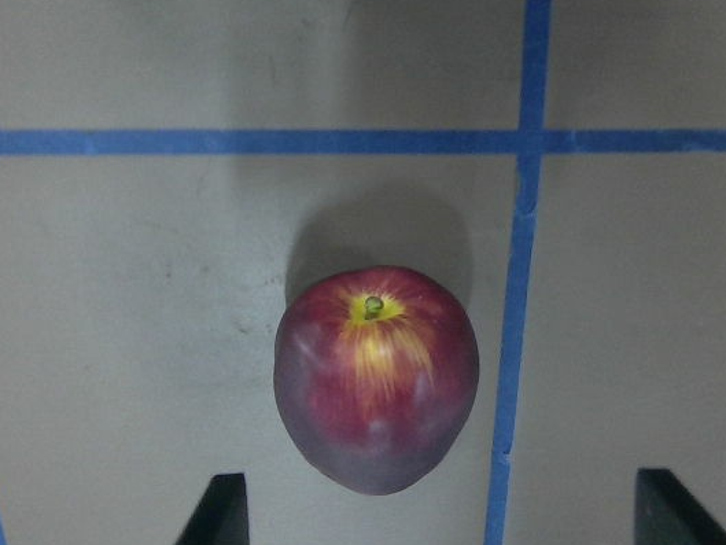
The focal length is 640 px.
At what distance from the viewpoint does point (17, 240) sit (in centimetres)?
25.3

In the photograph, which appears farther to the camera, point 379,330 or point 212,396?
point 212,396

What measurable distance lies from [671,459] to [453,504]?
11.2 cm

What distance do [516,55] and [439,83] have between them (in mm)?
31

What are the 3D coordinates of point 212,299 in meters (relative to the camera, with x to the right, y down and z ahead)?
(-0.063, 0.011, 0.268)

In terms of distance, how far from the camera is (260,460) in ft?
0.985

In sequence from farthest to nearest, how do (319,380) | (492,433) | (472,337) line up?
1. (492,433)
2. (472,337)
3. (319,380)

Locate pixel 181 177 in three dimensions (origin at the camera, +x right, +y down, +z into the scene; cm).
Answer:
(-7.0, -3.7, 24.8)

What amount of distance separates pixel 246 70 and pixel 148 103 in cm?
3.8

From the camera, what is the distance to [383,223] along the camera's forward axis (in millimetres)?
259

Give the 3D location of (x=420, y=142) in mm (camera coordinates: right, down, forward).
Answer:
(23, -51, 247)

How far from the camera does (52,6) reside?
222 millimetres

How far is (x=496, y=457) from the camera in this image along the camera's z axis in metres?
0.308

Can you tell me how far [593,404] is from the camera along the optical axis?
299 millimetres

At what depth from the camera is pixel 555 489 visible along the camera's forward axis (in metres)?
0.318

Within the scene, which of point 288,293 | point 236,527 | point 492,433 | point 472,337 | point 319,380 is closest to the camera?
point 236,527

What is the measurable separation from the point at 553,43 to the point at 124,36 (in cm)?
15.7

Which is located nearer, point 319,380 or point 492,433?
point 319,380

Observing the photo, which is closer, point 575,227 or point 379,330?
point 379,330

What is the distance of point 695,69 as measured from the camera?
24.1 centimetres

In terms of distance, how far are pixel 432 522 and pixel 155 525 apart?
0.440 ft

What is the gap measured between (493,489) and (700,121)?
0.636ft

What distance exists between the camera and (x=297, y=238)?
0.852ft
